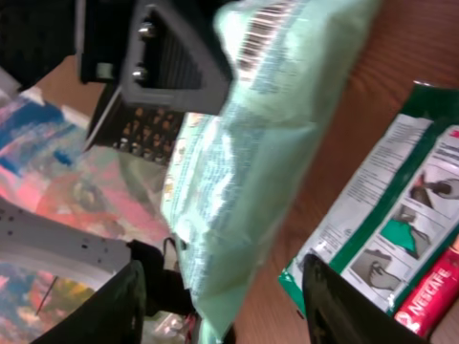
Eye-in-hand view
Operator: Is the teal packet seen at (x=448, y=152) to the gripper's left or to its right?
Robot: right
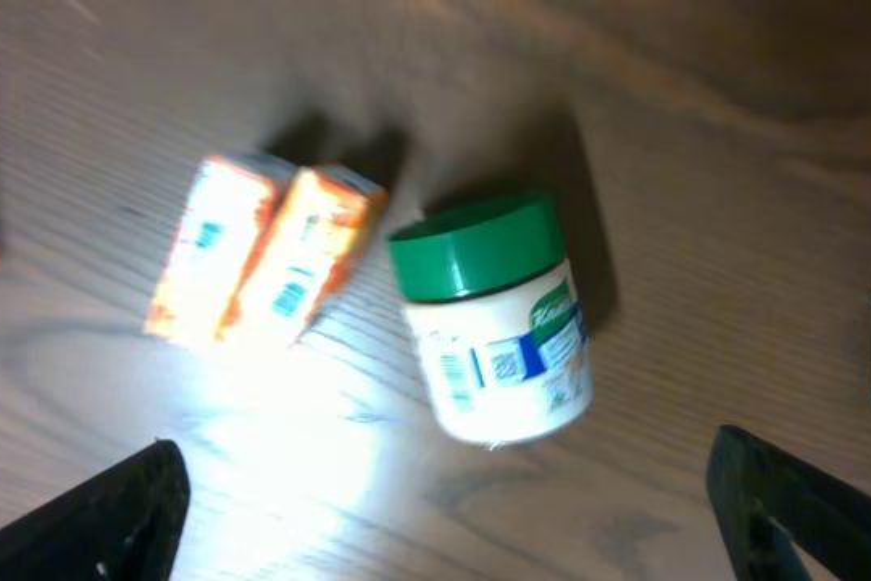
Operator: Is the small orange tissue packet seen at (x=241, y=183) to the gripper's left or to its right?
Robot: left
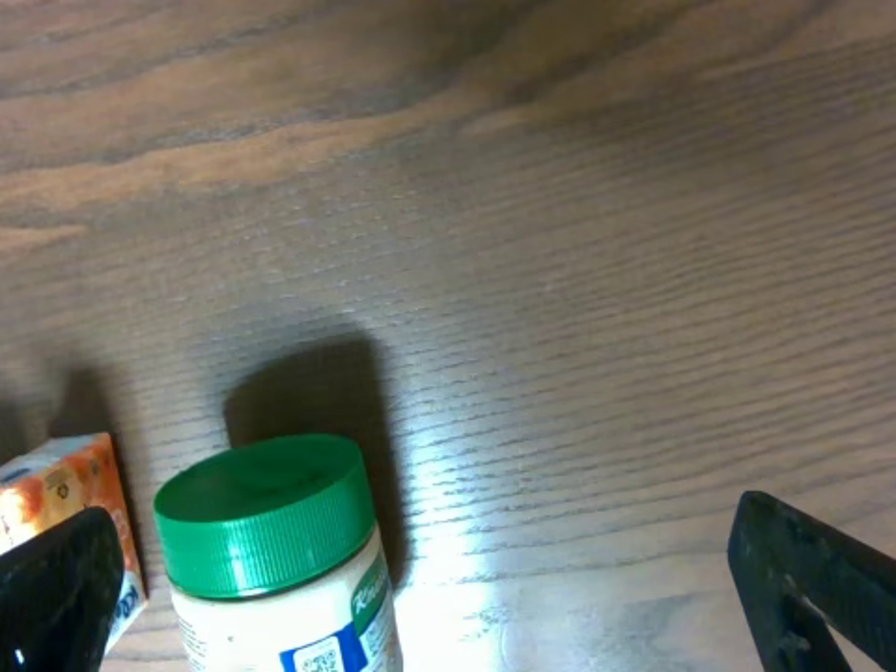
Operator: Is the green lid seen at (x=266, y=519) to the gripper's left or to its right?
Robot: left
